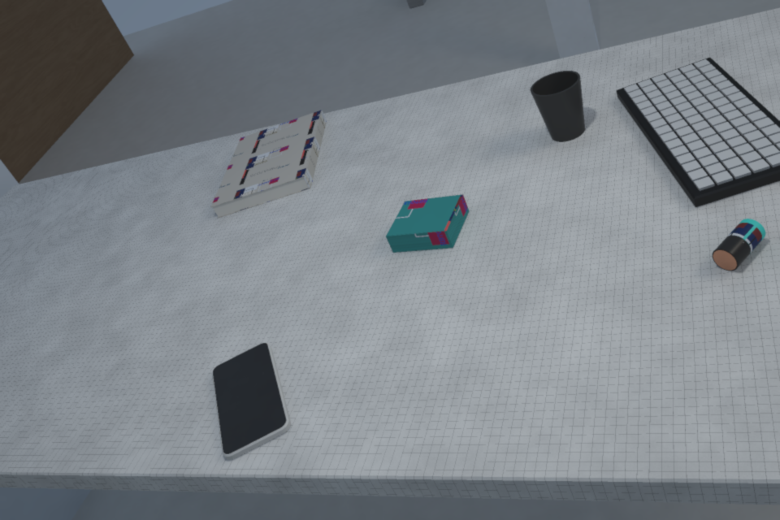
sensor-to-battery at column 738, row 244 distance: 69.8 cm
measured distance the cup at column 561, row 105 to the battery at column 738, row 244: 34.3 cm
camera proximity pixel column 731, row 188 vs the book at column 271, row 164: pixel column 731, row 188
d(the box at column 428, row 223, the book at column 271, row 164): 43.0 cm
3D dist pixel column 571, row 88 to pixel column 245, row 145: 64.0 cm
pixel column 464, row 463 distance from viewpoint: 64.6 cm
